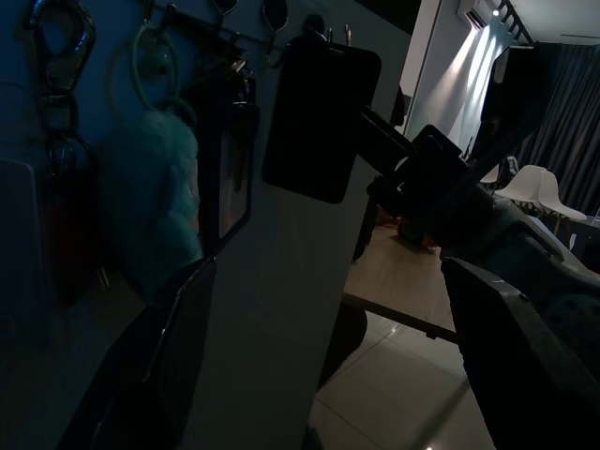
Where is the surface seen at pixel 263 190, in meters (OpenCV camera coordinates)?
(-0.029, -0.028, 0.293)

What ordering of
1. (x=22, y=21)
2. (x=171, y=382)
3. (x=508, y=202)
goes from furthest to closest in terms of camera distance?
(x=508, y=202)
(x=22, y=21)
(x=171, y=382)

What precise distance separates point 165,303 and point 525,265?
22.1 cm

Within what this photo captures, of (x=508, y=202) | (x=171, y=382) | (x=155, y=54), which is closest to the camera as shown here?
(x=171, y=382)

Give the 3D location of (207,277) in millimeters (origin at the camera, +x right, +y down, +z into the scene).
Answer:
(-25, 13, 100)

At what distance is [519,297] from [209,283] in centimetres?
7.4

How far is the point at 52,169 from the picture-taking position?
0.139 m

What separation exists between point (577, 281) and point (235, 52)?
24.0 centimetres

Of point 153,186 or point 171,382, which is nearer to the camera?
point 171,382

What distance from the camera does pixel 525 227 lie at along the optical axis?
22.5 cm

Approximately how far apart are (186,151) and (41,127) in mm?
50

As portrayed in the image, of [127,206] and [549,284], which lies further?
[549,284]

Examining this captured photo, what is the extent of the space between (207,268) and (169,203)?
4.8cm

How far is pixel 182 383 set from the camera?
0.251 feet

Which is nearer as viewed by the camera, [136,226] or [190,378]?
[190,378]

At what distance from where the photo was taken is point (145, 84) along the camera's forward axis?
0.168 m

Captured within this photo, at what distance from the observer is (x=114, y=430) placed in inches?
2.39

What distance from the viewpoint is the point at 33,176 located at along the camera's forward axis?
120mm

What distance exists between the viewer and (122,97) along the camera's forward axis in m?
0.159

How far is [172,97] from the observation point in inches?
7.20

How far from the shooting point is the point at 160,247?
5.31 inches

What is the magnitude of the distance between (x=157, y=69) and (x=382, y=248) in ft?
2.358

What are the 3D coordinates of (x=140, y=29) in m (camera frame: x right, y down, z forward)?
(-0.066, -0.081, 0.154)
